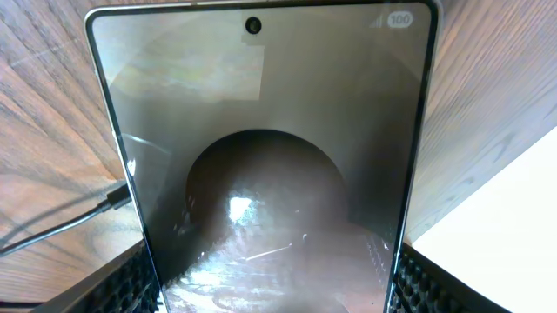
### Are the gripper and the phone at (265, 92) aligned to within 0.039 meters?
No

